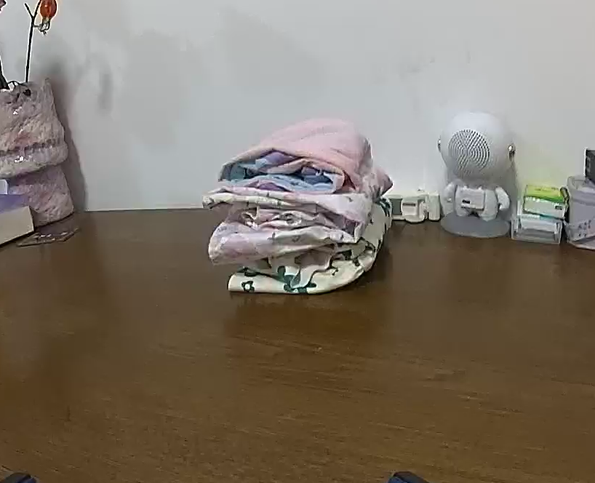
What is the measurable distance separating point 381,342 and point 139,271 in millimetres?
295

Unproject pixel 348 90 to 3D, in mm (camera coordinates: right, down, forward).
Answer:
(66, -189, 664)

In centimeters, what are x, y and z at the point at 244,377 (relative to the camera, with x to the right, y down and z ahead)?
(-3.5, 9.0, 35.1)

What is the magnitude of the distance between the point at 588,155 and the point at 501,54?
146mm

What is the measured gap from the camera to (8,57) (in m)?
0.85

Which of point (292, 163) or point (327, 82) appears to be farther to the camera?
point (327, 82)

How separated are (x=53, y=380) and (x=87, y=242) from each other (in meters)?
0.36

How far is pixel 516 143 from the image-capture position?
59.9 centimetres

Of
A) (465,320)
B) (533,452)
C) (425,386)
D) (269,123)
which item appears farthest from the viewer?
(269,123)

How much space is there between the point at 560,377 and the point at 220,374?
231 mm

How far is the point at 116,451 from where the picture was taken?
28.4cm

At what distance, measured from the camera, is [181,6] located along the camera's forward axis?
70.7 cm

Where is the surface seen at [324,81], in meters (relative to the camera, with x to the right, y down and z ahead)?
(0.037, -0.204, 0.671)

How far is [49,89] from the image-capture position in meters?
0.81

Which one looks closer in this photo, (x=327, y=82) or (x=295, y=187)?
(x=295, y=187)

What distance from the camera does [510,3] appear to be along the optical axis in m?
0.55

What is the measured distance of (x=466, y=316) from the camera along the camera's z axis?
0.41 metres

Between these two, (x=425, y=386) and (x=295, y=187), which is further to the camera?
(x=295, y=187)

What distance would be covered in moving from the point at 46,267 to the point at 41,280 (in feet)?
0.16

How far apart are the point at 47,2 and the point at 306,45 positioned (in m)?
0.35

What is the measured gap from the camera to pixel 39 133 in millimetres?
785

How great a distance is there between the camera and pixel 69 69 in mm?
818

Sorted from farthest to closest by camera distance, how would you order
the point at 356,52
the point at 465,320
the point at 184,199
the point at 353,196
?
the point at 184,199 > the point at 356,52 > the point at 353,196 > the point at 465,320
